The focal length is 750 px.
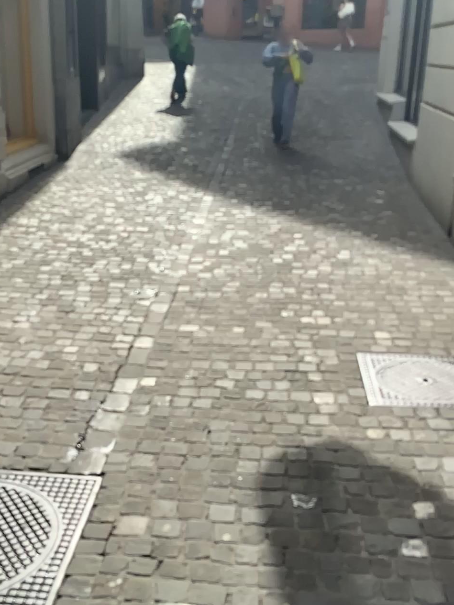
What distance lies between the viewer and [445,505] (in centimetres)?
271

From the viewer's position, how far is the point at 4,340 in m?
4.07

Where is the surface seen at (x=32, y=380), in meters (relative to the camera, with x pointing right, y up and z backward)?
(-0.95, -0.38, -3.63)

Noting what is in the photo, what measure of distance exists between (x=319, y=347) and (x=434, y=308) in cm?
97

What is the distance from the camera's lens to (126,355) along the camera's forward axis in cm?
396

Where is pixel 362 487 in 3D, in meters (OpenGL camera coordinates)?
(0.51, -0.70, -2.82)

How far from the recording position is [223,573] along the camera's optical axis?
2348 millimetres

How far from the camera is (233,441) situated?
3145mm

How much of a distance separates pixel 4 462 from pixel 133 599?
964 millimetres

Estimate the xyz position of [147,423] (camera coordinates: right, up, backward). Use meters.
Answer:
(-0.35, -0.53, -3.28)

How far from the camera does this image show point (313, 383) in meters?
3.66

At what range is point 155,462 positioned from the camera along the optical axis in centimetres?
298

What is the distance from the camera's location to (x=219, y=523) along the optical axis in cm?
260

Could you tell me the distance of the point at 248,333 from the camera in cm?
428
